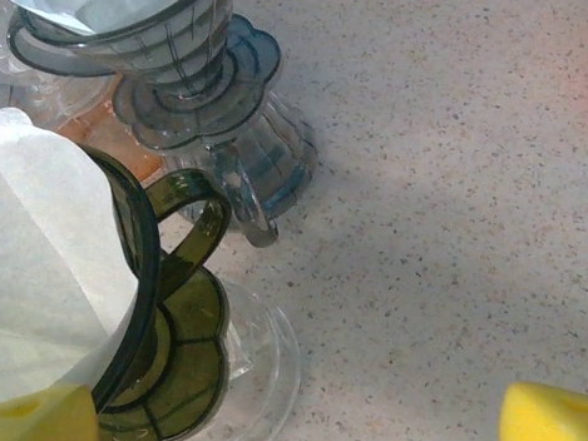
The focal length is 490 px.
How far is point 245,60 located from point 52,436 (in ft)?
0.730

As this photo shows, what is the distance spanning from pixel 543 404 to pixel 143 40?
7.05 inches

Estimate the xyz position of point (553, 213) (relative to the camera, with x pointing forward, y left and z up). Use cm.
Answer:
(29.1, -15.4, 0.4)

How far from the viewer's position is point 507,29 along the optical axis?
0.365 meters

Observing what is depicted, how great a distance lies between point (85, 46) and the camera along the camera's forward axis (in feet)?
0.613

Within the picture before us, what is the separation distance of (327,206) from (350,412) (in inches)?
5.17

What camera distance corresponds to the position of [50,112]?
0.296m

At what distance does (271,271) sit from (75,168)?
0.189 meters

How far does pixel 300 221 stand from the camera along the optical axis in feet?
1.076

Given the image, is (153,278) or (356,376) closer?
(153,278)

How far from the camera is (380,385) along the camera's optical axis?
268mm

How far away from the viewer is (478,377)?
0.259 m

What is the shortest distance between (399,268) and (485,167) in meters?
0.089

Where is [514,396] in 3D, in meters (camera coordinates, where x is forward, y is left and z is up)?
(0.088, -0.040, -0.032)

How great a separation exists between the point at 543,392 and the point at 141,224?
10.5cm

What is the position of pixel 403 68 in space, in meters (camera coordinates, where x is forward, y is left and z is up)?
(0.371, -0.082, 0.114)

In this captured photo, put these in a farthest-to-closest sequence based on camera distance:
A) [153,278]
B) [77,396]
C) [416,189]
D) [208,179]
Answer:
[416,189]
[208,179]
[153,278]
[77,396]

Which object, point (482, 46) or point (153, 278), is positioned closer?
point (153, 278)

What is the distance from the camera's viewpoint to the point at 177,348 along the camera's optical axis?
0.642ft

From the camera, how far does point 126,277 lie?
0.125 m

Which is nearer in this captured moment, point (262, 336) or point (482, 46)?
point (262, 336)

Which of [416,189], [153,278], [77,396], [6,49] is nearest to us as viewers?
[77,396]

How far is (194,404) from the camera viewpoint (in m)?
0.185
